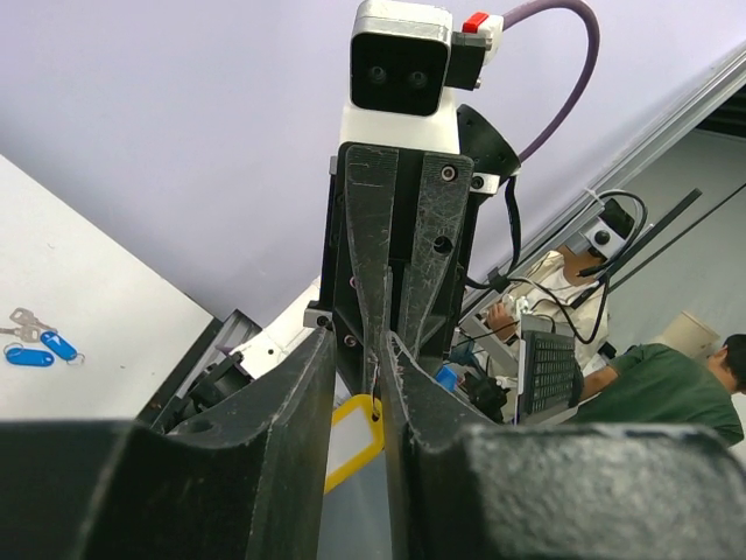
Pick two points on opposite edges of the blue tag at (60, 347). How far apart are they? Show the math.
Real span ≈ 4.9 cm
Endpoints: (42, 332), (74, 358)
Apparent span = √((74 - 42)² + (358 - 332)²) = 41 px
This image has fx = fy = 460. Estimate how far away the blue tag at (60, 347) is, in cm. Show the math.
Depth = focal length · real span / apparent span = 460 · 4.9 / 41 = 55.0 cm
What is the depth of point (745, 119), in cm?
334.3
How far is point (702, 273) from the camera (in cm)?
298.1
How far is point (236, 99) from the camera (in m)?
0.724
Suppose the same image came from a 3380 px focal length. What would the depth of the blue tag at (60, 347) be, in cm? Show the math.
Depth = focal length · real span / apparent span = 3380 · 4.9 / 41 = 404.0 cm
